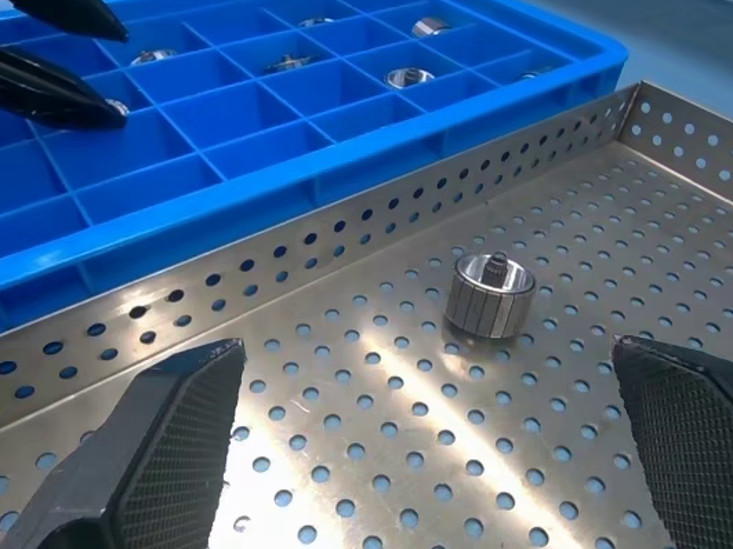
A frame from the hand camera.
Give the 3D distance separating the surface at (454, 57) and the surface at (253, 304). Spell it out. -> Two hundred fifty-eight millimetres.
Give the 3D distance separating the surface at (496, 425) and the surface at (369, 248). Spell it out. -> One hundred eleven millimetres.
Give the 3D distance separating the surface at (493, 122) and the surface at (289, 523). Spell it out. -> Two hundred twenty-three millimetres.
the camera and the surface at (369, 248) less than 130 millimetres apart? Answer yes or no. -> No.
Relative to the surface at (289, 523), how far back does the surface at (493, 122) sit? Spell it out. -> One hundred eleven millimetres.
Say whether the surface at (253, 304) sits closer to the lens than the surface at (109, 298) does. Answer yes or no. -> No.
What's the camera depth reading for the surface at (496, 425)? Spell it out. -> Two hundred fifteen millimetres.
